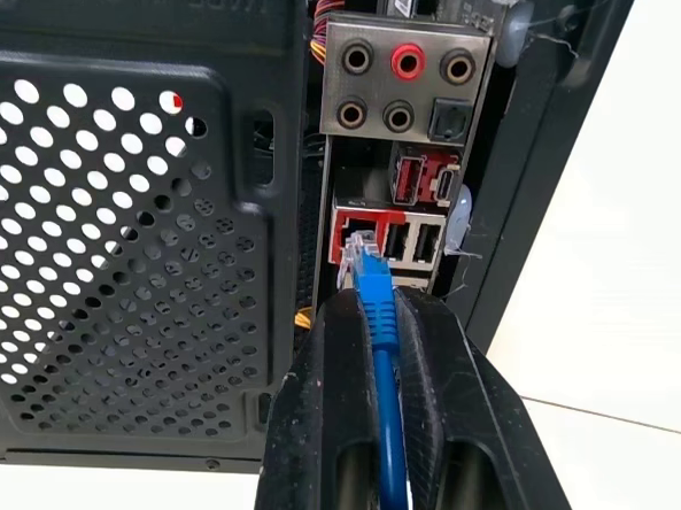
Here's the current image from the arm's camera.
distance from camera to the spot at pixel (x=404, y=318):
8.1 cm
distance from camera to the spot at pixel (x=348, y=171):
13.2 cm
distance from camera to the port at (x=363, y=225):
13.0 cm
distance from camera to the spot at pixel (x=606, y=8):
9.8 cm
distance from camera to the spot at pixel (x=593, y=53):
10.3 cm
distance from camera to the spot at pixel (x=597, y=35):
10.1 cm
